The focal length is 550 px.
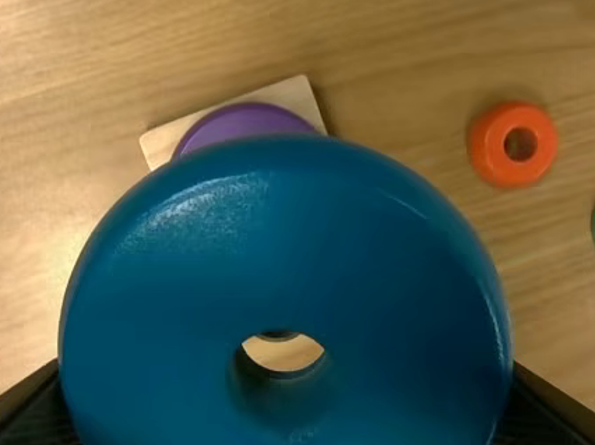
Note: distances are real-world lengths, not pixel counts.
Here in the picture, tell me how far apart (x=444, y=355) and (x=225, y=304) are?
0.030m

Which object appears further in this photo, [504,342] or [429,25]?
[429,25]

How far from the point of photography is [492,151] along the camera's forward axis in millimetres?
270

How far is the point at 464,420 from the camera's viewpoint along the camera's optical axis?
7.7 centimetres

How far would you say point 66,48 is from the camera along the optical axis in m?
0.254

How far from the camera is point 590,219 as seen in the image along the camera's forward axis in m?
0.305

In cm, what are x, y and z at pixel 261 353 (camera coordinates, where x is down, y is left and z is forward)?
(7.0, 1.9, 29.5)

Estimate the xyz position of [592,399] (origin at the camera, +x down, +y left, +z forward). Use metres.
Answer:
(0.103, -0.172, 0.326)

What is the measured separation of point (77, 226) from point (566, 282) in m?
0.265

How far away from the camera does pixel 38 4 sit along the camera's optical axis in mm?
249

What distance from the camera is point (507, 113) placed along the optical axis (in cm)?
26.8

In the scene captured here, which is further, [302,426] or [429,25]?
[429,25]

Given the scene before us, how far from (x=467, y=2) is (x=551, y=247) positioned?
0.139 meters

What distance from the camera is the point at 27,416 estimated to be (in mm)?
68

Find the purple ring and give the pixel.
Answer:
(240, 123)

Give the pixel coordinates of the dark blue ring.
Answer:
(284, 239)

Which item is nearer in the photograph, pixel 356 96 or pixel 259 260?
pixel 259 260

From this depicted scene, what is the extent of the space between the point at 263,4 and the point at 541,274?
0.207 metres

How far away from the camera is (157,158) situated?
0.250 m
